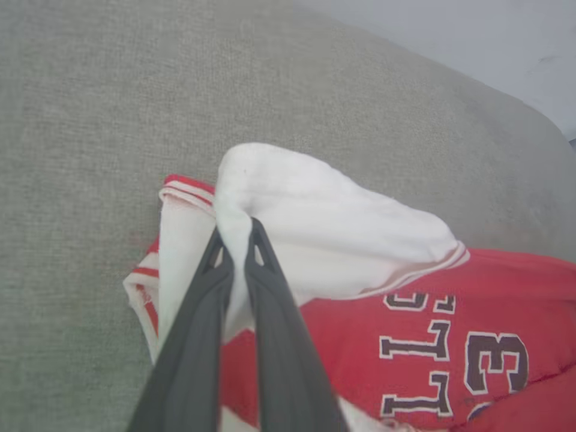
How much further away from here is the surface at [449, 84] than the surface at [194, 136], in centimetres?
approx. 19.9 centimeters
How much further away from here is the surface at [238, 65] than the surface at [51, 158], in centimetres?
approx. 8.5 centimeters
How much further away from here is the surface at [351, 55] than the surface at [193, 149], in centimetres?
approx. 12.5 centimeters
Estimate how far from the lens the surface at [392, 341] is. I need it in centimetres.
approx. 20.0 centimeters
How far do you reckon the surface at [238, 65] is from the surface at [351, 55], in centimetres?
approx. 13.9 centimeters
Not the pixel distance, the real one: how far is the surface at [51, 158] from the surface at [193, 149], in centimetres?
approx. 7.7 centimeters
